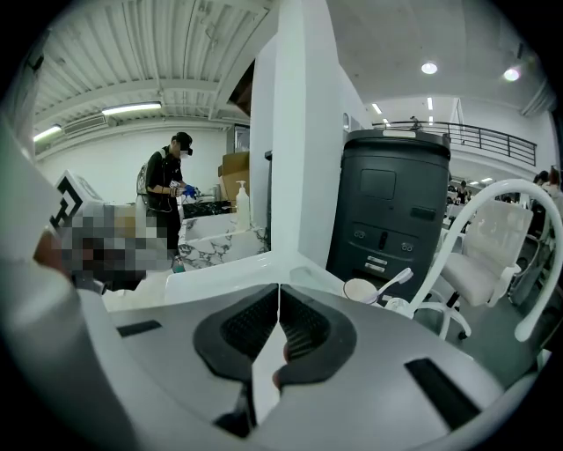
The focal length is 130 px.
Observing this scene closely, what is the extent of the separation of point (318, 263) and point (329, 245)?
4.42 inches

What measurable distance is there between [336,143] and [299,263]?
1.726ft

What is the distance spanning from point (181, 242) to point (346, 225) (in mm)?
817

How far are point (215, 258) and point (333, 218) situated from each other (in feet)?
2.093

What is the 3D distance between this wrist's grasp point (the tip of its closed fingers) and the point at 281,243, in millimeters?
516

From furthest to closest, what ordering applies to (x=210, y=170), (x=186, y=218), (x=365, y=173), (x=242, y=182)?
1. (x=210, y=170)
2. (x=186, y=218)
3. (x=242, y=182)
4. (x=365, y=173)

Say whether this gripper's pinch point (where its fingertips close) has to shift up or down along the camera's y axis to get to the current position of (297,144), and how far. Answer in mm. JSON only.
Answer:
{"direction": "up", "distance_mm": 326}

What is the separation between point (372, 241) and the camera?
1.842 ft

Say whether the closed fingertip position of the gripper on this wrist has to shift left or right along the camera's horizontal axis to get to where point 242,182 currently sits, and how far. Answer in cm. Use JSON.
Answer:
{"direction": "left", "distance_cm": 22.9}

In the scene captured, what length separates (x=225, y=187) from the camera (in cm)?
143.2

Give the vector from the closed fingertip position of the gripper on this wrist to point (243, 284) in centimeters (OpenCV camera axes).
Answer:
(-11.6, 15.0, 28.4)

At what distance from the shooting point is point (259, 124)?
1.184 metres

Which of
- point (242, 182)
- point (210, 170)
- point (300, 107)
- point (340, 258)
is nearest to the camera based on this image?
point (300, 107)

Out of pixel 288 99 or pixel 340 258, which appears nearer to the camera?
pixel 288 99

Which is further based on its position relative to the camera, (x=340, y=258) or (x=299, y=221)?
(x=340, y=258)

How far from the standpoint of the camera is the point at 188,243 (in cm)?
54.5

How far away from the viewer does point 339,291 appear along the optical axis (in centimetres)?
33.5

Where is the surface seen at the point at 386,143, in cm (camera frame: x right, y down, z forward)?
(43.7, -32.5, 41.9)

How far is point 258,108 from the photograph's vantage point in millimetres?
1127

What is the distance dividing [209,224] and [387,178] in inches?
45.39

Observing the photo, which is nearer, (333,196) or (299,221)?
(299,221)

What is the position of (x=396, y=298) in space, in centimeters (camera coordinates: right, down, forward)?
(21.9, 14.7, 18.5)

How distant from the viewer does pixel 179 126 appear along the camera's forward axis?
2.453 metres

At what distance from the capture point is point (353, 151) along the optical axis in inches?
21.63

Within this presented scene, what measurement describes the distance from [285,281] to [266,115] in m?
1.494

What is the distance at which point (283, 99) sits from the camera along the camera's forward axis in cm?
44.0

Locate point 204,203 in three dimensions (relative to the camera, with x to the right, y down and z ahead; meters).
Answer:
(-0.836, -0.196, 1.314)
